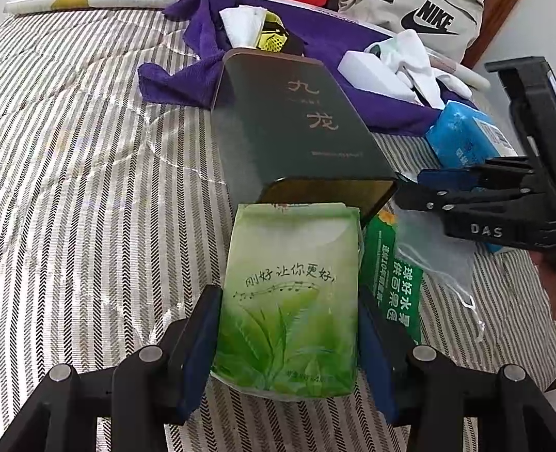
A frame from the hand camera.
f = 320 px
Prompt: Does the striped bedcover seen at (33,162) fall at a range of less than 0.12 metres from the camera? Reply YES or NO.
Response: NO

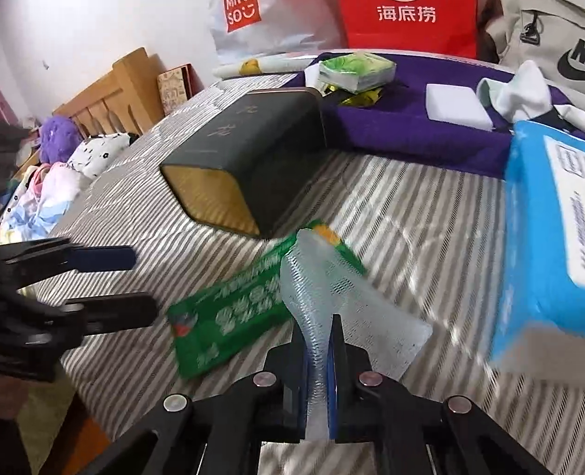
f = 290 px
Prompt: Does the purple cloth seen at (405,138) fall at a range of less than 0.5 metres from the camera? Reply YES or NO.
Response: YES

